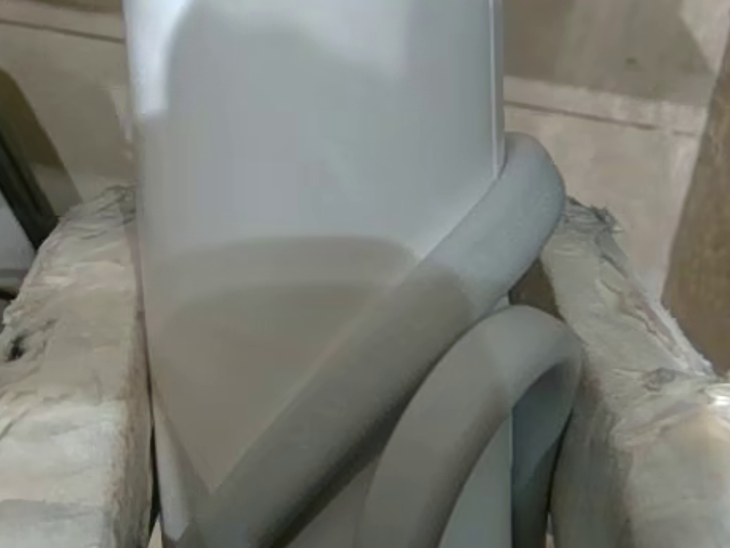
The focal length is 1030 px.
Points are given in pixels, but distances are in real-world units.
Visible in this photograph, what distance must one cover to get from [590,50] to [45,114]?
0.415 m

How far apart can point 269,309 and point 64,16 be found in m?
0.704

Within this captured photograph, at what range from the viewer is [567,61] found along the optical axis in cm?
78.0

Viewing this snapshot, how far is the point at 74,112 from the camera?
77.8 cm

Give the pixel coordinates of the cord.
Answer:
(427, 470)

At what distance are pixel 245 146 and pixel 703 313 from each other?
72.2cm

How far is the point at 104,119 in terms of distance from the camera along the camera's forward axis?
2.576ft

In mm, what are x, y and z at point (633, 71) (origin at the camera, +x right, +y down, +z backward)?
(195, -150, -788)

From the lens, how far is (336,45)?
0.097m

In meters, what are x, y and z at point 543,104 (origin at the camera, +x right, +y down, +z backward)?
(0.130, -0.126, -0.789)

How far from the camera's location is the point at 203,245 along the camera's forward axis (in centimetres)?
10.2

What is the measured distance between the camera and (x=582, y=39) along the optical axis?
2.546 ft

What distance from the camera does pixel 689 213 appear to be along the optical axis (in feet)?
2.680

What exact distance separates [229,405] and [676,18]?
744 millimetres

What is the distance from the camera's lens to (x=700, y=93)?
2.626ft
